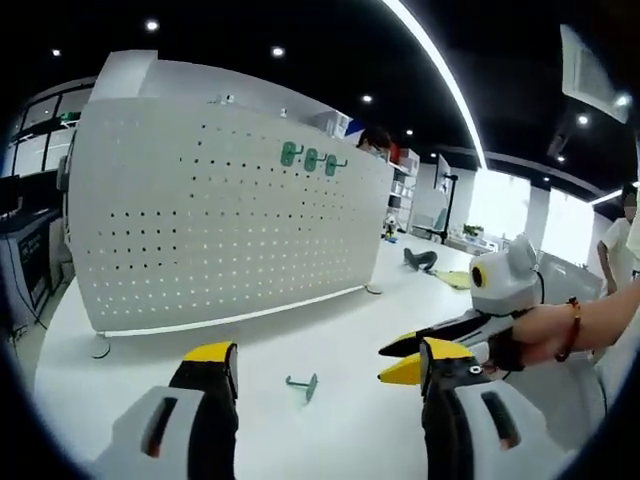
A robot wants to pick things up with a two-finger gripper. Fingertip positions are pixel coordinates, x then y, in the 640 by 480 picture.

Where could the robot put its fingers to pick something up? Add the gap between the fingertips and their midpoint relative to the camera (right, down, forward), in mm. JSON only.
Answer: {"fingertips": [[301, 385], [322, 391]], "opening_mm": 30, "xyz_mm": [-18, 198, 242]}

